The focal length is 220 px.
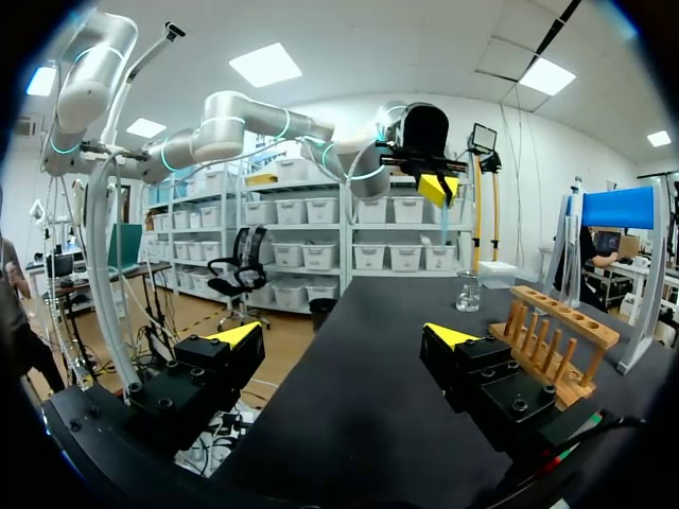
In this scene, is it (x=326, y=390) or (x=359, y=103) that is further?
(x=359, y=103)

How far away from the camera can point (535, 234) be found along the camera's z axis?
6.583 ft

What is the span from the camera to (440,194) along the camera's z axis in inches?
8.87

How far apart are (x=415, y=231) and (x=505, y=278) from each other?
168.4cm

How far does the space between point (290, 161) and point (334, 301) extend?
4.623 ft

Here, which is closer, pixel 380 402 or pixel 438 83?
pixel 380 402

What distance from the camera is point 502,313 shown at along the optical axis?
39.0 cm

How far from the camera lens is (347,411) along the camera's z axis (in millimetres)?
184

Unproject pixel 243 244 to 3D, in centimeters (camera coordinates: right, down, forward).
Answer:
(-97.8, -3.4, 203.4)

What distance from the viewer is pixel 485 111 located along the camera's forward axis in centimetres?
201.9

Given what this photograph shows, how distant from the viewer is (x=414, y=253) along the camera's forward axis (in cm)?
184.7

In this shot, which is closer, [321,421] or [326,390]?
[321,421]

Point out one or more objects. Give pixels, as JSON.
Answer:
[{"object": "beaker", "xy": [467, 290]}]

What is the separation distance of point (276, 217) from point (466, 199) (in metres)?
1.927

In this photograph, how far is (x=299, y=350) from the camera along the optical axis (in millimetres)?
1604

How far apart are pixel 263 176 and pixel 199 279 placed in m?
1.564

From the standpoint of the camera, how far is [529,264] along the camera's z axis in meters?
2.039

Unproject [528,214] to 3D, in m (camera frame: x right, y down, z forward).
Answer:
(2.249, -0.403, 2.012)
